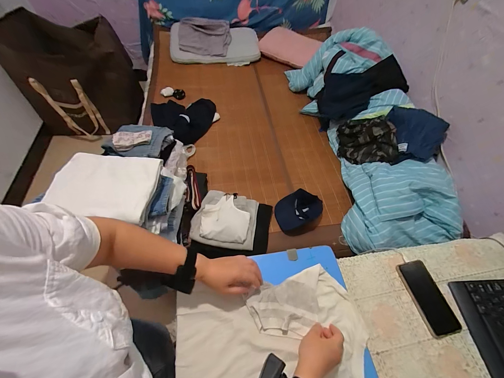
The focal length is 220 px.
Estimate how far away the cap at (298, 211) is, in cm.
101.2
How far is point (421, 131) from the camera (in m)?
0.984
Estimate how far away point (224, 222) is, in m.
0.890
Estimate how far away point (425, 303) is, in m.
0.531
